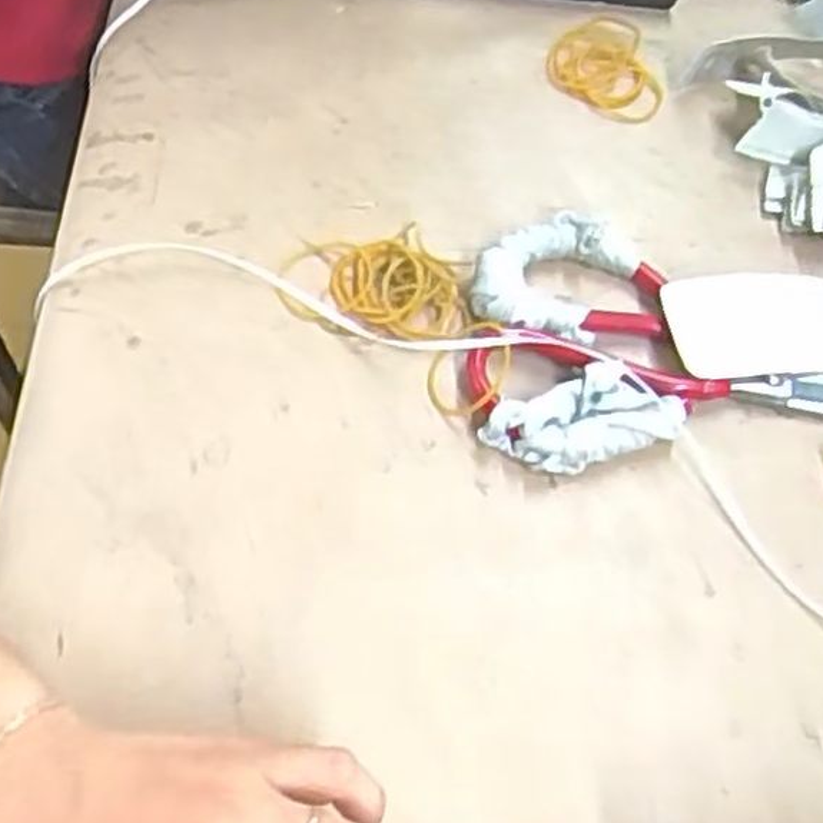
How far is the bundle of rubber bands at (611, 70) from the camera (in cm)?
57.3
